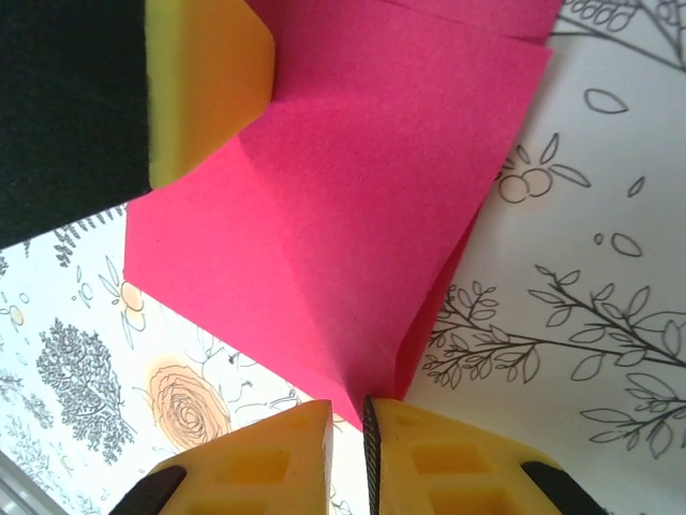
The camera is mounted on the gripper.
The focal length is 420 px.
In the gripper's forward direction, the gap from the tips to the pink paper at x=306, y=244 measures 0.019 m.
The left-right offset of the pink paper at x=306, y=244 with respect to the end effector is 0.010 m to the left.
In end-effector coordinates, the vertical delta from the gripper's pointing axis to the pink paper at x=306, y=244 is 0.034 m up.
